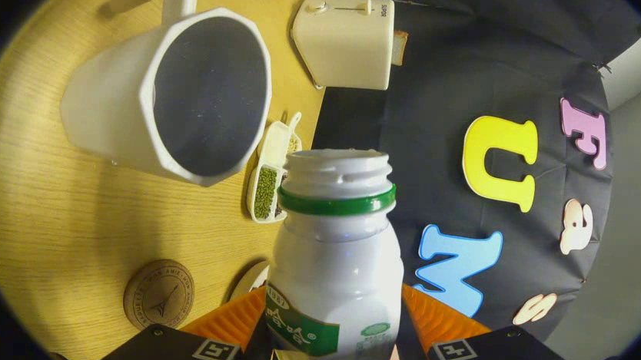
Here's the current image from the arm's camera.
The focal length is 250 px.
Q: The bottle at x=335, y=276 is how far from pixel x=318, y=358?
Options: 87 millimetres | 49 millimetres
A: 49 millimetres
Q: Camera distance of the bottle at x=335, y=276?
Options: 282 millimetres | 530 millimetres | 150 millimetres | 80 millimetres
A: 80 millimetres
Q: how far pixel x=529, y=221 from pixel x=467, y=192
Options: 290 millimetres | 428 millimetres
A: 290 millimetres
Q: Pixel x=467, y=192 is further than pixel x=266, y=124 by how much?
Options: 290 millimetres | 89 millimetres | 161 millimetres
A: 290 millimetres
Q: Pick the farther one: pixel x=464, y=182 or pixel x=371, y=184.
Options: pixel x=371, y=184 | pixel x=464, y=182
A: pixel x=464, y=182
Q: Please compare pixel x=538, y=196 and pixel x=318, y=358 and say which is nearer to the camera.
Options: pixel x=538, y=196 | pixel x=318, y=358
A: pixel x=318, y=358
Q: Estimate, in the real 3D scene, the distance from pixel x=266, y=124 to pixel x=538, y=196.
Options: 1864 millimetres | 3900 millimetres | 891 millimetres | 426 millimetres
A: 891 millimetres
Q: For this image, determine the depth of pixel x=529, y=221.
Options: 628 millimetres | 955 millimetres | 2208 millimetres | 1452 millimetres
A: 628 millimetres
